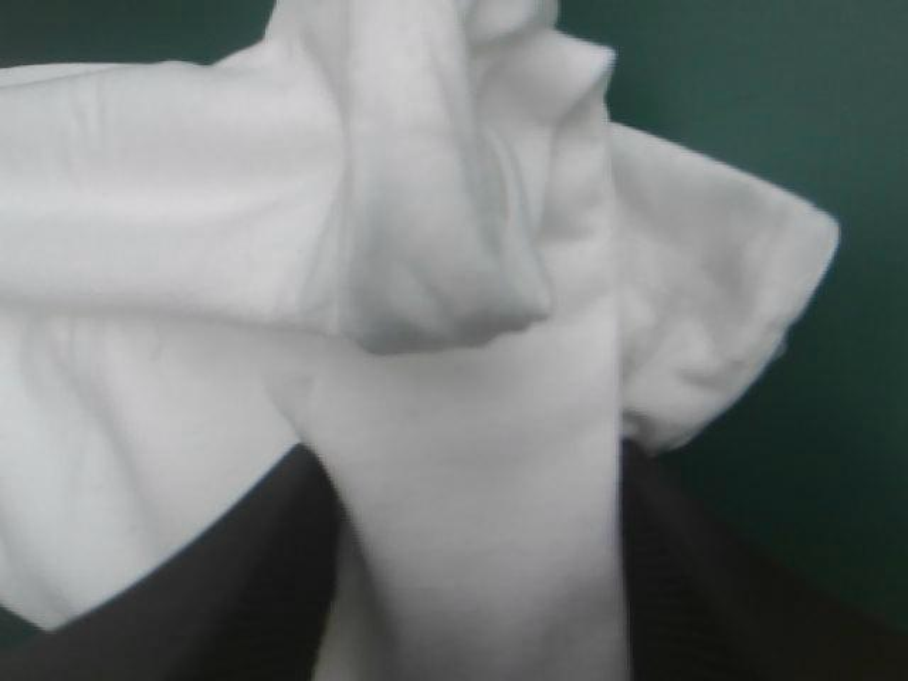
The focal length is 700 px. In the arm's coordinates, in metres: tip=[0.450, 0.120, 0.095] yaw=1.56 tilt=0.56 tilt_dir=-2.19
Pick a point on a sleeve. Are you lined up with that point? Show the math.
Sleeve: at (727, 254)
Where the gripper would land: (460, 491)
Gap right in the image ≈ 0.042 m
Gap up in the image ≈ 0.042 m
Image right, in the arm's axes = (cos(yaw), sin(yaw)) = (cos(1.56), sin(1.56)) = (0.011, 1.000)
Image up, in the arm's axes = (-sin(yaw), cos(yaw)) = (-1.000, 0.011)
Move = gap right × image right + gap up × image up = 0.042 × (0.011, 1.000) + 0.042 × (-1.000, 0.011) = (-0.042, 0.042) m
Target = tip + move = (0.450, 0.120) + (-0.042, 0.042) = (0.408, 0.162) m
Length of the move = √((-0.042)² + 0.042²) = 0.059 m
Lined up (within 0.02 m)? 0.059 ≥ 0.02, so no
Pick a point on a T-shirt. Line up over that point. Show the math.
T-shirt: at (213, 247)
Where the gripper would land: (460, 491)
Gap right in the image ≈ -0.042 m
Gap up in the image ≈ 0.042 m
Image right, in the arm's axes = (cos(yaw), sin(yaw)) = (cos(1.56), sin(1.56)) = (0.011, 1.000)
Image up, in the arm's axes = (-sin(yaw), cos(yaw)) = (-1.000, 0.011)
Move = gap right × image right + gap up × image up = -0.042 × (0.011, 1.000) + 0.042 × (-1.000, 0.011) = (-0.042, -0.042) m
Target = tip + move = (0.450, 0.120) + (-0.042, -0.042) = (0.408, 0.078) m
Length of the move = √((-0.042)² + (-0.042)²) = 0.059 m
Lined up before moving (within 0.02 m)? 0.059 ≥ 0.02, so no
